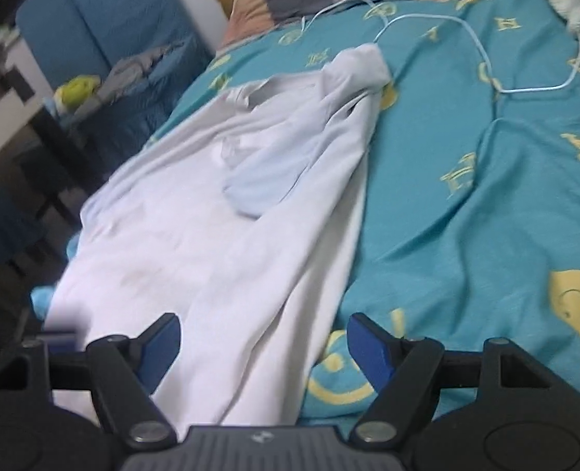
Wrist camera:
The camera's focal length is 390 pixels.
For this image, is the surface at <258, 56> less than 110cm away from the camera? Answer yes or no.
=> yes
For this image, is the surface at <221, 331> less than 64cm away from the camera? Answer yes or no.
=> yes
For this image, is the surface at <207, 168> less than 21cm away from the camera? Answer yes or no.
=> no
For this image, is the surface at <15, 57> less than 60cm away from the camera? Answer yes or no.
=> no
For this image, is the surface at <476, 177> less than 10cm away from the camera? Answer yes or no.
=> no
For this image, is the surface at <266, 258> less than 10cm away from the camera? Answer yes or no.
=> no
